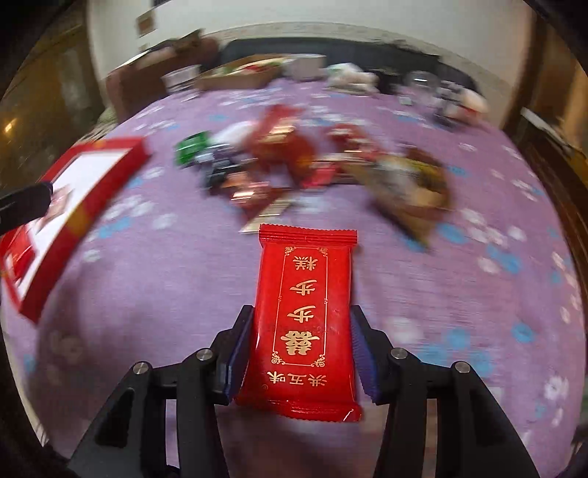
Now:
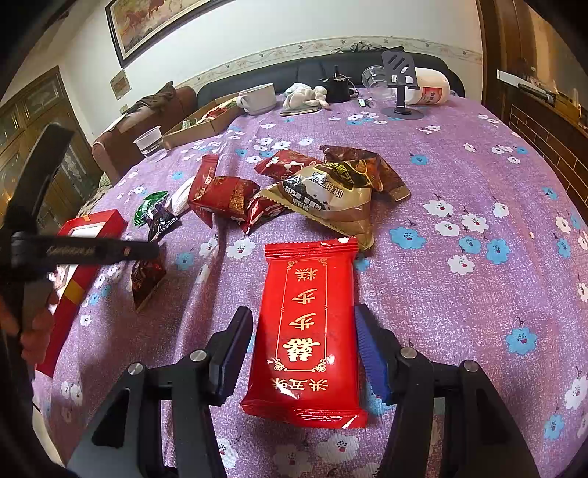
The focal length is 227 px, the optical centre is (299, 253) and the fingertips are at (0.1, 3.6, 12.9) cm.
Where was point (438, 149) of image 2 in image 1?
[473, 167]
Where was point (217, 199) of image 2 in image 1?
[291, 150]
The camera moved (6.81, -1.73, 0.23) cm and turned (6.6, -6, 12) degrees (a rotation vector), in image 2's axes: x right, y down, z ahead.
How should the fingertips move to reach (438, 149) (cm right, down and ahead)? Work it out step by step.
Match in image 1: (473, 167)
Lens distortion: too large to triangulate
Depth by eye ~ 22.3 cm
Right of the camera ~ 17.5 cm
Down from the camera ~ -13.1 cm
From the fingertips = (right, down, depth) - fingertips = (17.5, -13.1, 22.3) - (0.1, 3.6, 12.9) = (17.4, -16.7, 9.4) cm
If I closed now, would that point be between the fingertips? no
